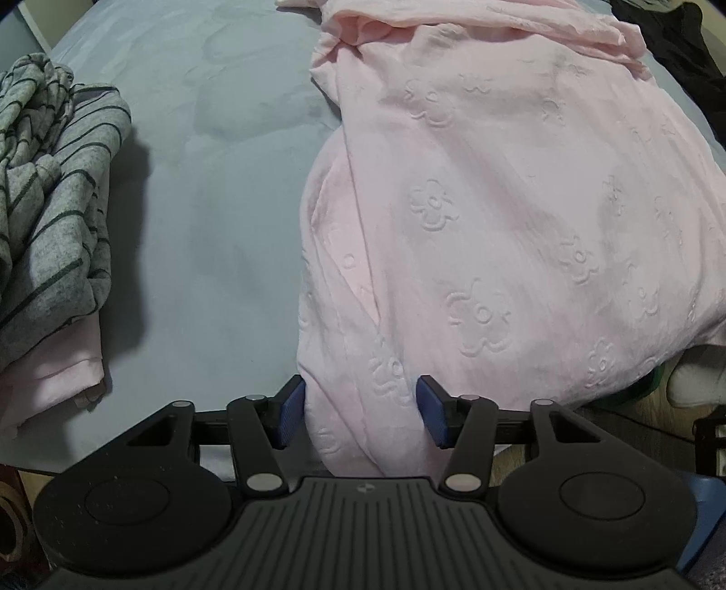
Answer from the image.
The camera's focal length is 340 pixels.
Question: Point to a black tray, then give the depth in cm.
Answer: No black tray in view

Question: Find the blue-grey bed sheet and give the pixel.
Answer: 218,190

